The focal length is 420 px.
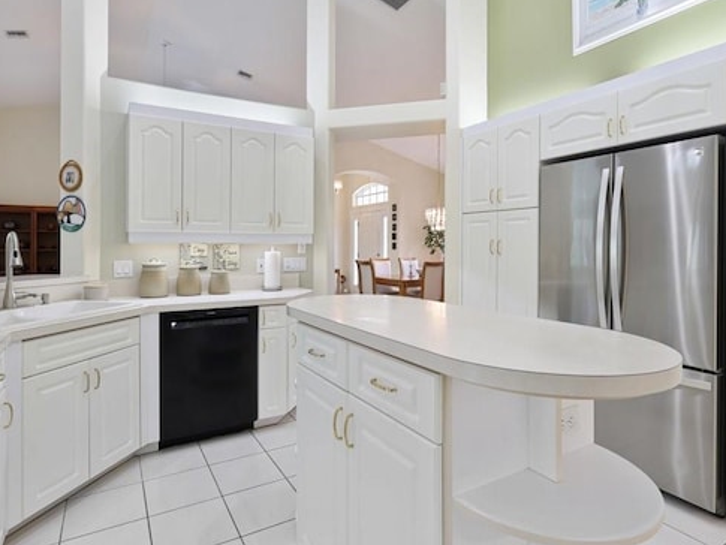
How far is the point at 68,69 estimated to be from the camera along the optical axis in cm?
271

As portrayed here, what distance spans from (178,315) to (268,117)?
6.10 feet

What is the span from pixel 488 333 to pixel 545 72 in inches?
109

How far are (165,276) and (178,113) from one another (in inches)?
45.1

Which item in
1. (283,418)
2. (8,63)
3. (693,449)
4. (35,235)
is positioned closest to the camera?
(693,449)

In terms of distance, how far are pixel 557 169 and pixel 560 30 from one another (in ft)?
4.22

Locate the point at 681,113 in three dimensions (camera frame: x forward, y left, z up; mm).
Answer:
(2033, -1475, 739)

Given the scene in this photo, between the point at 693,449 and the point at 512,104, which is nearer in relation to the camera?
the point at 693,449

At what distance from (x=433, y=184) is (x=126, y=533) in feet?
26.8

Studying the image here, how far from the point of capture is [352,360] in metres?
1.24

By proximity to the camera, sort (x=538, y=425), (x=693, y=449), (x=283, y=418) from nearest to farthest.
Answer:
(x=538, y=425) → (x=693, y=449) → (x=283, y=418)

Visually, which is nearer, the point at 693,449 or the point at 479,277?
the point at 693,449

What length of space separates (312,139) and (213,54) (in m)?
2.91

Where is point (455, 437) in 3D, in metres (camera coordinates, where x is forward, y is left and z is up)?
(0.95, -0.21, -0.37)

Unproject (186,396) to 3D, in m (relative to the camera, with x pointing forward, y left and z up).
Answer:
(2.54, 1.10, -0.77)

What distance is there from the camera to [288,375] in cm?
294

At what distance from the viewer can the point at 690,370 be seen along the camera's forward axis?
1997 mm

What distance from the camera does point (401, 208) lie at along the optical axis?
863cm

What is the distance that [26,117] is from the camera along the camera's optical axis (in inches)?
233

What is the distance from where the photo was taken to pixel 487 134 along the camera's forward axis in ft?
9.73

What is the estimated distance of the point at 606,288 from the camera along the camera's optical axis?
2.24 meters

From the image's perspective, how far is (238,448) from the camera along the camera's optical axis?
8.45 feet
